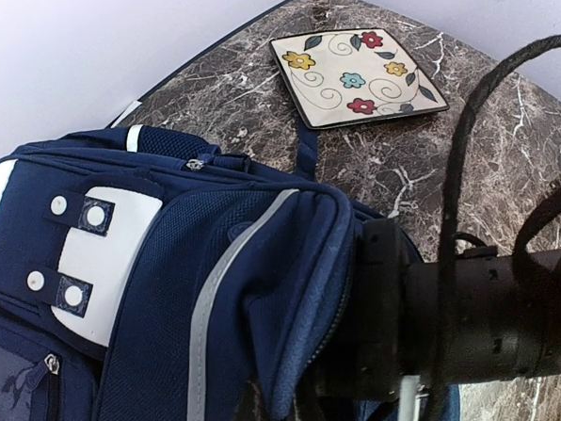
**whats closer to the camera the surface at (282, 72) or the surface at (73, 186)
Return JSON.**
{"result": "surface at (73, 186)"}

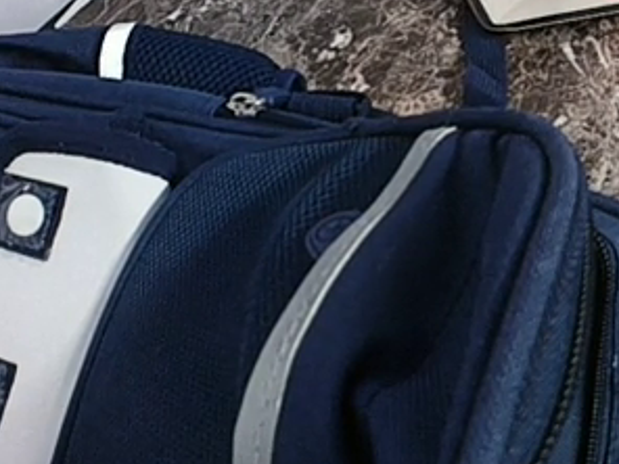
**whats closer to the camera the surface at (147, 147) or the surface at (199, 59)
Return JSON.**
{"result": "surface at (147, 147)"}

